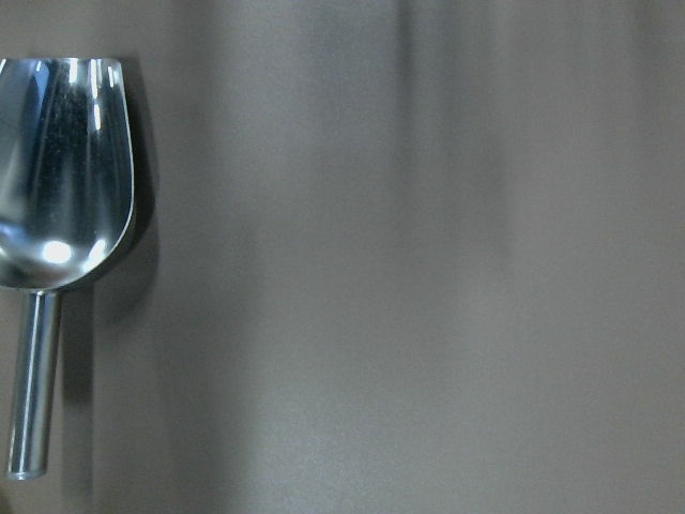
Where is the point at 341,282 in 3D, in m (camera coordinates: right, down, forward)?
(-0.001, 0.017, 0.308)

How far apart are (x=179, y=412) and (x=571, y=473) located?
0.811ft

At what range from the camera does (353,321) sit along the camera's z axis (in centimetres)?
30.8

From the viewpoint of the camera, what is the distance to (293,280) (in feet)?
1.008

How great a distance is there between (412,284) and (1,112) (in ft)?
0.849

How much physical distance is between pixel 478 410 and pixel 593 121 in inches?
7.69

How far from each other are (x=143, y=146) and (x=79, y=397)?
16.0 centimetres

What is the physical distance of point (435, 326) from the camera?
0.309m

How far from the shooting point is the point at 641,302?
0.312m

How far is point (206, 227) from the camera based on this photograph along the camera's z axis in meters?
0.306

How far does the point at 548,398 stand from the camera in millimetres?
310

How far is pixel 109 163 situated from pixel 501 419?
28.3cm

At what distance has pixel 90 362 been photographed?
304 mm

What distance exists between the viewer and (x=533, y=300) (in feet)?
1.018

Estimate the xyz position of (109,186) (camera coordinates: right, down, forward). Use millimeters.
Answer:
(-136, -40, 288)

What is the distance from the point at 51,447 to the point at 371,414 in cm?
19.7

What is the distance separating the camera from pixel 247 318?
306 mm

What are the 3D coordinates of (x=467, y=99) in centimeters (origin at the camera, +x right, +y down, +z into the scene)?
(7.7, -9.8, 31.0)

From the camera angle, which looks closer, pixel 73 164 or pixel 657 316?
pixel 73 164

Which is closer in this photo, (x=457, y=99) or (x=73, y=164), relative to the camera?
(x=73, y=164)
